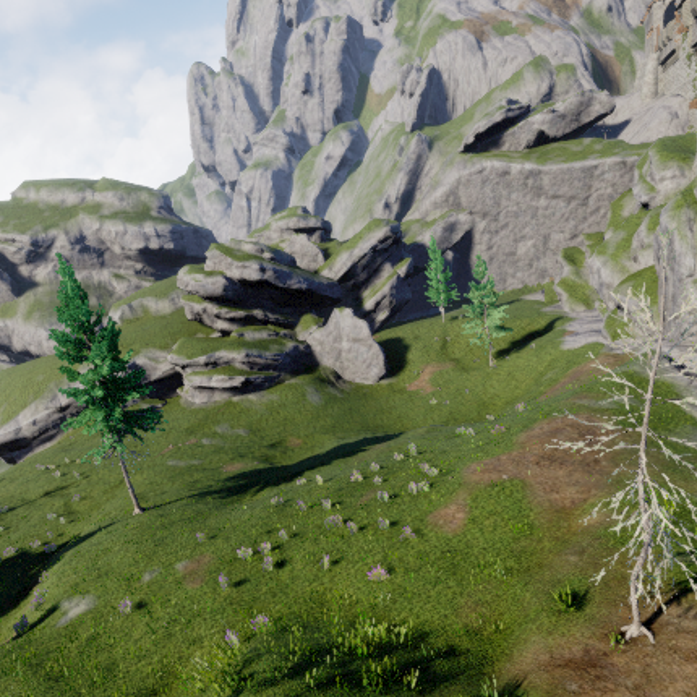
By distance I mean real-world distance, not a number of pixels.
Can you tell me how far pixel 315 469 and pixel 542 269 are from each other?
5104 centimetres

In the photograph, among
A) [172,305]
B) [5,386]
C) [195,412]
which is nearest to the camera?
[195,412]

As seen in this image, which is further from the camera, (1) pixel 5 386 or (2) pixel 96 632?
(1) pixel 5 386

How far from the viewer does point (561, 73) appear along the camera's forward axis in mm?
88434

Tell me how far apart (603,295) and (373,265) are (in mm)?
27568

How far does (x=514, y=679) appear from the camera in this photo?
12.4m

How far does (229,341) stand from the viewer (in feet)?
184

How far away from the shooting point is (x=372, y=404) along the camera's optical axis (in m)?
53.2

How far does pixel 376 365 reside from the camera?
192 feet

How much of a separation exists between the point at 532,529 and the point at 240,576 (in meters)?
11.6

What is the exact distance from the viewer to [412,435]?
128 feet

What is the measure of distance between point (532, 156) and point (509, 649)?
7027cm

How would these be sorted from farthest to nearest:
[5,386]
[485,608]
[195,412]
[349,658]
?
[5,386], [195,412], [485,608], [349,658]

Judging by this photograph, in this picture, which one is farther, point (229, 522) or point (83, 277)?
point (83, 277)

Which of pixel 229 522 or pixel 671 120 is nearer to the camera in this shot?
pixel 229 522

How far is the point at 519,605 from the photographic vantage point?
51.2 ft

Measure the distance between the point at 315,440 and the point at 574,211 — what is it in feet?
151

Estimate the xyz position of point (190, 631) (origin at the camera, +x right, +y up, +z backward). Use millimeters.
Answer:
(-5832, -10423, -17526)

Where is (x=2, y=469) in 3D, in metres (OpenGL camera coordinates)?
(-48.48, -16.82, -65.95)

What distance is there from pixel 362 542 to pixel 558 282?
169 ft

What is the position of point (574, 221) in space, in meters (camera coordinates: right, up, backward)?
(27.11, 15.07, -69.60)

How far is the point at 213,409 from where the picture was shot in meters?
50.6

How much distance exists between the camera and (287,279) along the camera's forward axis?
60490 millimetres
